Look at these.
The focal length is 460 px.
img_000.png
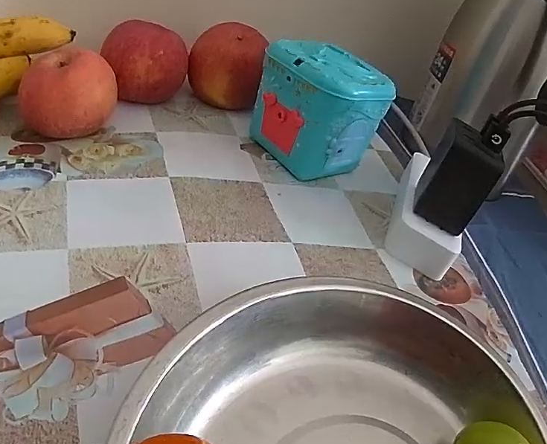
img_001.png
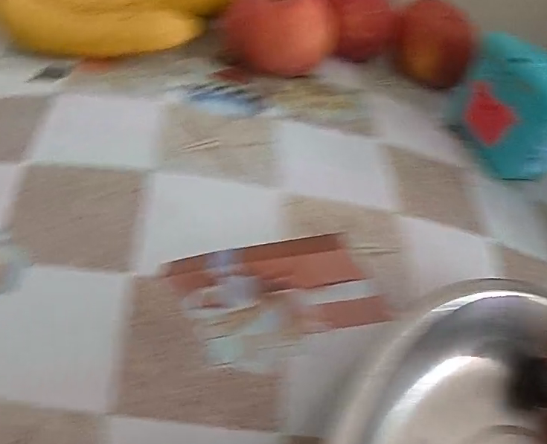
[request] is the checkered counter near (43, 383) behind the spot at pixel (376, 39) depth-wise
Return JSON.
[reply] {"estimate": false}
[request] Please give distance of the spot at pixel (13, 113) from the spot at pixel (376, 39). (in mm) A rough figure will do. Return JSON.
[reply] {"estimate_mm": 261}
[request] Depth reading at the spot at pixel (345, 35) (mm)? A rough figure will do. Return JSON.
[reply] {"estimate_mm": 330}
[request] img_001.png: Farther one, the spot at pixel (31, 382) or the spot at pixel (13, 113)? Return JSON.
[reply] {"estimate": "spot at pixel (13, 113)"}
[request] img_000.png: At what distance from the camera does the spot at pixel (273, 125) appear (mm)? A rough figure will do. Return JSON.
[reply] {"estimate_mm": 335}
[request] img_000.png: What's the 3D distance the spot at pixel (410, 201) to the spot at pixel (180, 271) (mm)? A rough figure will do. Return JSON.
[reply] {"estimate_mm": 170}
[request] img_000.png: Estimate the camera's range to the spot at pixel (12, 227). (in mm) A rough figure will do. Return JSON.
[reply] {"estimate_mm": 227}
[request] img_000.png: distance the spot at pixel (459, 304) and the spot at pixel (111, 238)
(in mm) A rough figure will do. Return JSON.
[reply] {"estimate_mm": 230}
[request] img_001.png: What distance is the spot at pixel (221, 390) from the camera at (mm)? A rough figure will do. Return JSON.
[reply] {"estimate_mm": 163}
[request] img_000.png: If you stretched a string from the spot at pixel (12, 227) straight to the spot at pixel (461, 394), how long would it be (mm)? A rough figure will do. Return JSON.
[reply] {"estimate_mm": 267}
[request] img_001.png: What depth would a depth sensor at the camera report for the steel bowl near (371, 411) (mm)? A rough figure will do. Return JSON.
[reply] {"estimate_mm": 145}
